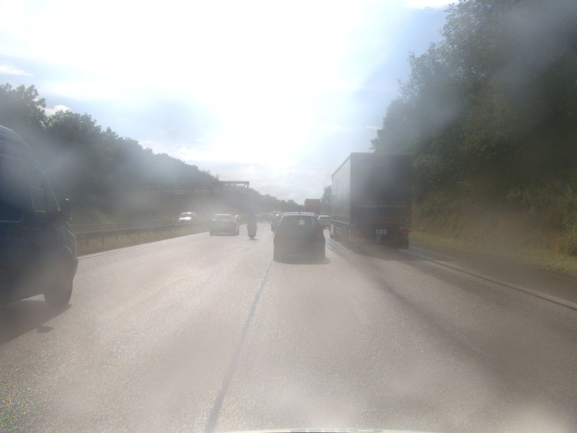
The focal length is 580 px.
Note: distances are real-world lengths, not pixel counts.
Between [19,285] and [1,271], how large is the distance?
56 cm

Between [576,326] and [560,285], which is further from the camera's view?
[560,285]

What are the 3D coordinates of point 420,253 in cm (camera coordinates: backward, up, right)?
(-2417, -146, 551)

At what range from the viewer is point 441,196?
5699cm

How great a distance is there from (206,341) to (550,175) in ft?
100

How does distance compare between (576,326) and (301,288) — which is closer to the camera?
(576,326)

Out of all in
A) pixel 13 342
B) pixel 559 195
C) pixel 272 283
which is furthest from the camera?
pixel 559 195

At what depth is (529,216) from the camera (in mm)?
28813

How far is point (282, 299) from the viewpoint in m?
10.5

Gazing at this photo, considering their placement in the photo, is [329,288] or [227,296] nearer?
[227,296]

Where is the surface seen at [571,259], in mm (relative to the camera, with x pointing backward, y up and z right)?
(-20857, -1503, 10276)

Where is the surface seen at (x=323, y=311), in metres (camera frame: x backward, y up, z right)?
(-9.37, -1.46, 0.57)

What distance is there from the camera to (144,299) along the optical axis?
10519 mm

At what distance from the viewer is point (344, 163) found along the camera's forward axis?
28017 mm

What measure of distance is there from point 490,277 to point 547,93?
19.9 m

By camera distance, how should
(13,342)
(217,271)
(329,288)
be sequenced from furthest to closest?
(217,271) → (329,288) → (13,342)

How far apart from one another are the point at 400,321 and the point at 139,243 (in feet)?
72.8

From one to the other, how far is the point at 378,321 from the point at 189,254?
1474 cm

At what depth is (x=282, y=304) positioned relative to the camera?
33.2 ft

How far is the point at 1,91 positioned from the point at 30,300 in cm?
7531

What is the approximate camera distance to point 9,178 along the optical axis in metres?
7.61

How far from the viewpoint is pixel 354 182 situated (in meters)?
23.8

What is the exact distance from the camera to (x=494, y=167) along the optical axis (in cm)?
4558
